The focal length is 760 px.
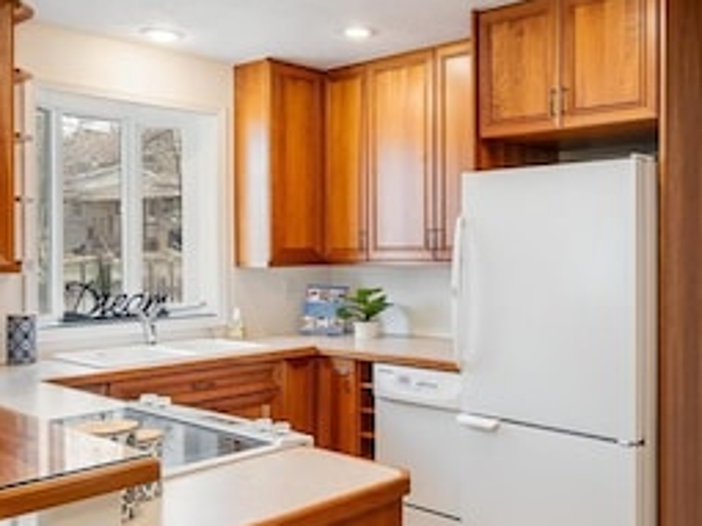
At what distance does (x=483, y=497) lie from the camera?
9.94ft

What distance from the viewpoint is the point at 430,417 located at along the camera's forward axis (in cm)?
346

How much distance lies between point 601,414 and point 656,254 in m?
0.60

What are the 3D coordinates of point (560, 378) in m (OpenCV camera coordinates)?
(0.78, 0.43, 2.72)

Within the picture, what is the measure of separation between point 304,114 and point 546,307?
2.11 metres

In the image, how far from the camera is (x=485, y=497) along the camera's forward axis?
119 inches

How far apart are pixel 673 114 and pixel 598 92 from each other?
292 millimetres

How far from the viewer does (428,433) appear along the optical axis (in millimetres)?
3473

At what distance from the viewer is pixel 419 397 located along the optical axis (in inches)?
137

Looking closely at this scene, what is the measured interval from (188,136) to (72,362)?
1.44 m

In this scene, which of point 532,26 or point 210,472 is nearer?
point 210,472

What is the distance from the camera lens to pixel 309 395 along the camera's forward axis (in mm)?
4000

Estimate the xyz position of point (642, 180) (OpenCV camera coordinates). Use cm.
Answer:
(102, -29, 251)

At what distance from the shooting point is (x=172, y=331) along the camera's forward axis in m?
4.24

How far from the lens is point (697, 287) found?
2708 mm

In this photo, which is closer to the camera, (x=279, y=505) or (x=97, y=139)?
(x=279, y=505)

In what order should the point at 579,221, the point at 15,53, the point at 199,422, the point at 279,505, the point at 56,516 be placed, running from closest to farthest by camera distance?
the point at 56,516, the point at 279,505, the point at 199,422, the point at 579,221, the point at 15,53

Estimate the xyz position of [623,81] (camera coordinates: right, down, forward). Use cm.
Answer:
(99, -66, 263)

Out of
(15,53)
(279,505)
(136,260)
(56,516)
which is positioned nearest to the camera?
(56,516)

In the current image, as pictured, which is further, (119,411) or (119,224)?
(119,224)

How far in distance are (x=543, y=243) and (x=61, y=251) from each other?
2.41 m

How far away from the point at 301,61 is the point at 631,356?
260cm

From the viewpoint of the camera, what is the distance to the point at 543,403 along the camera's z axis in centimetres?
279
